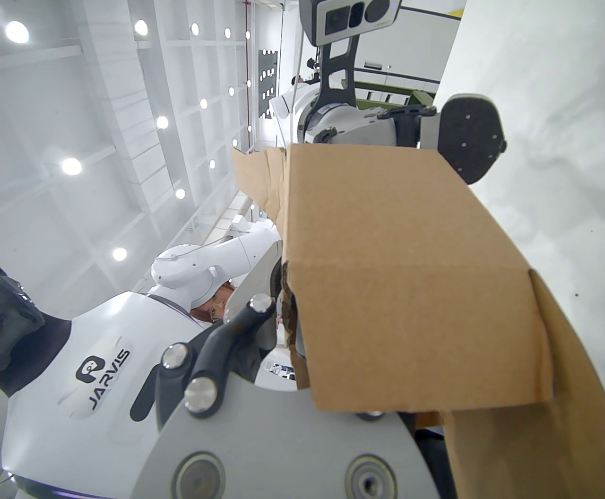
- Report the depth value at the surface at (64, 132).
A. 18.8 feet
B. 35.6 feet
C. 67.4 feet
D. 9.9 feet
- D
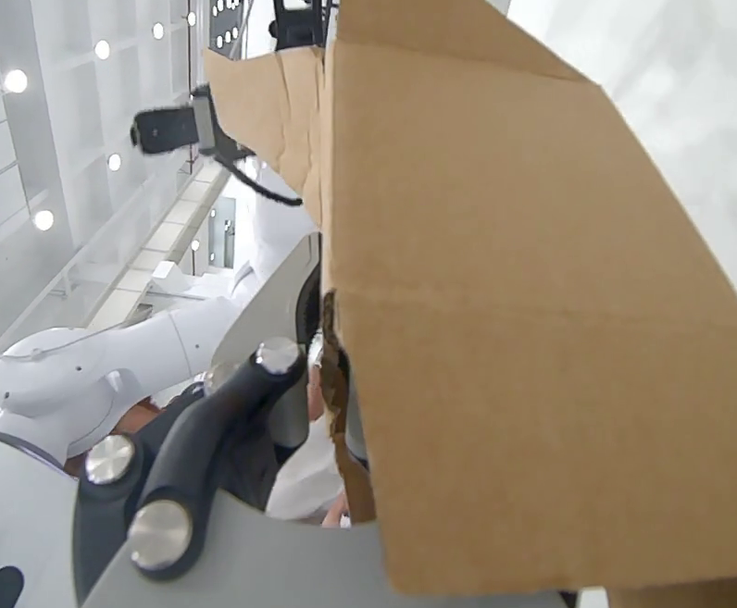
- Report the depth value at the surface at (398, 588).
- 0.2 feet
